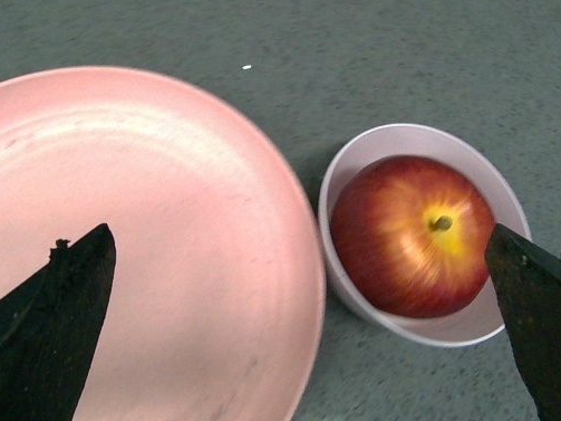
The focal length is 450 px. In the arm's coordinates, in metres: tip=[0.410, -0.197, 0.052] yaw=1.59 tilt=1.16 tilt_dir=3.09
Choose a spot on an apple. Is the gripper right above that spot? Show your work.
Apple: at (407, 232)
Going straight down, the gripper lands at: (223, 367)
Error right in the image: about 0.074 m
Error up in the image: about 0.048 m
Image right, in the arm's axes = (cos(yaw), sin(yaw)) = (cos(1.59), sin(1.59)) = (-0.019, 1.000)
Image up, in the arm's axes = (-sin(yaw), cos(yaw)) = (-1.000, -0.019)
Move = error right * image right + error up * image up = 0.074 * (-0.019, 1.000) + 0.048 * (-1.000, -0.019) = (-0.049, 0.073) m
Target = tip + move = (0.410, -0.197) + (-0.049, 0.073) = (0.361, -0.124) m
Distance to move = sqrt((-0.049)^2 + 0.073^2) = 0.088 m
Lined up (within 0.02 m)? 0.088 >= 0.02, so no
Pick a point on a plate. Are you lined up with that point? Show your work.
Plate: at (122, 199)
Going straight down, the gripper lands at: (223, 367)
Error right in the image: about -0.061 m
Error up in the image: about 0.079 m
Image right, in the arm's axes = (cos(yaw), sin(yaw)) = (cos(1.59), sin(1.59)) = (-0.019, 1.000)
Image up, in the arm's axes = (-sin(yaw), cos(yaw)) = (-1.000, -0.019)
Move = error right * image right + error up * image up = -0.061 * (-0.019, 1.000) + 0.079 * (-1.000, -0.019) = (-0.078, -0.063) m
Target = tip + move = (0.410, -0.197) + (-0.078, -0.063) = (0.332, -0.260) m
Distance to move = sqrt((-0.078)^2 + (-0.063)^2) = 0.100 m
Lined up (within 0.02 m)? 0.100 >= 0.02, so no
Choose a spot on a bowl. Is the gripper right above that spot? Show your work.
Bowl: at (456, 332)
Going straight down, the gripper lands at: (223, 367)
Error right in the image: about 0.108 m
Error up in the image: about 0.014 m
Image right, in the arm's axes = (cos(yaw), sin(yaw)) = (cos(1.59), sin(1.59)) = (-0.019, 1.000)
Image up, in the arm's axes = (-sin(yaw), cos(yaw)) = (-1.000, -0.019)
Move = error right * image right + error up * image up = 0.108 * (-0.019, 1.000) + 0.014 * (-1.000, -0.019) = (-0.016, 0.108) m
Target = tip + move = (0.410, -0.197) + (-0.016, 0.108) = (0.394, -0.089) m
Distance to move = sqrt((-0.016)^2 + 0.108^2) = 0.109 m
Lined up (within 0.02 m)? 0.109 >= 0.02, so no
